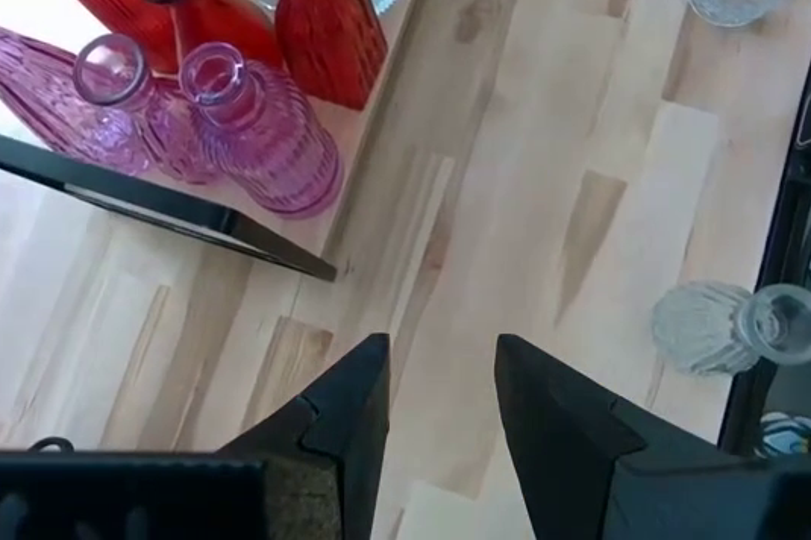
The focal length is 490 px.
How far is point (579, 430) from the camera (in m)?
0.067
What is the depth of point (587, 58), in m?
0.376
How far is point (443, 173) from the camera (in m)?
0.373
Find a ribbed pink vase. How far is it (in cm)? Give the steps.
Location: (269, 144)
Opposite edges: (216, 164), (303, 95)
Apparent size = √((303 - 216)² + (164 - 95)²) = 111 px
Actual size ≈ 5.5 cm
Distance from the camera = focal length × actual size / apparent size = 490 × 5.5 / 111 = 24.3 cm
